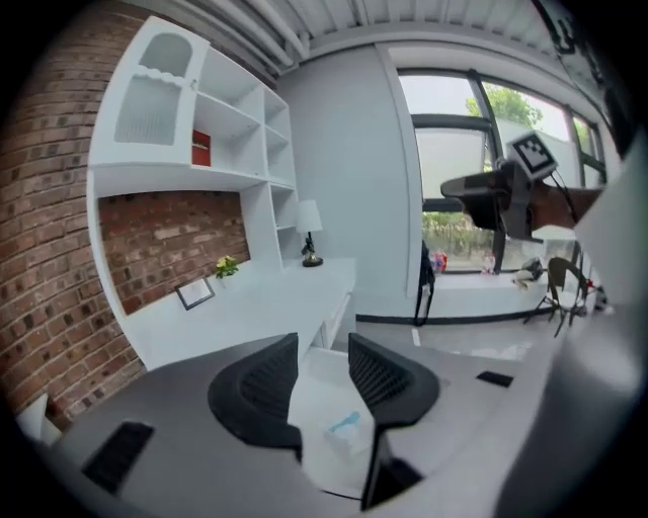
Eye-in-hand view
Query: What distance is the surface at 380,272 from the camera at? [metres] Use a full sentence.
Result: Seen from the camera, the surface at 380,272 lies at a depth of 1.28 meters.
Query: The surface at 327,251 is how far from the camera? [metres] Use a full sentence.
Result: The camera's distance to the surface at 327,251 comes out to 1.37 meters.
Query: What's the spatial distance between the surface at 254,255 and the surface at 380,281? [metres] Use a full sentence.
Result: Going straight from the surface at 254,255 to the surface at 380,281 covers 1.03 meters.
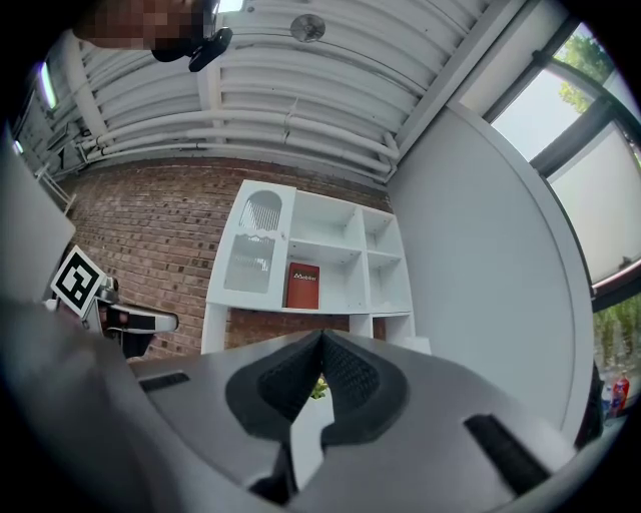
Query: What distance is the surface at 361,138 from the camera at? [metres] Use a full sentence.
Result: Seen from the camera, the surface at 361,138 lies at a depth of 1.07 meters.
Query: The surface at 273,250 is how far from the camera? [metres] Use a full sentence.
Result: The camera's distance to the surface at 273,250 comes out to 0.65 meters.
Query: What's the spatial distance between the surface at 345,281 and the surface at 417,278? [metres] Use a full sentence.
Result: Going straight from the surface at 345,281 to the surface at 417,278 covers 0.63 meters.
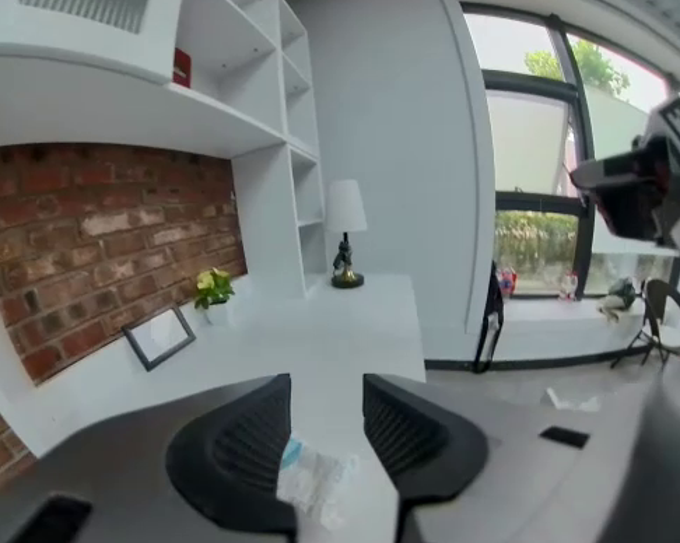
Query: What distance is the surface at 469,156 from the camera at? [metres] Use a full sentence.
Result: Seen from the camera, the surface at 469,156 lies at a depth of 0.96 meters.
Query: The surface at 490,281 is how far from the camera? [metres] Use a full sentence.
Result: The camera's distance to the surface at 490,281 comes out to 1.18 meters.
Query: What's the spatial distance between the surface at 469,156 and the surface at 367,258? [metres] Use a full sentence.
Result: Going straight from the surface at 469,156 to the surface at 367,258 covers 0.81 meters.
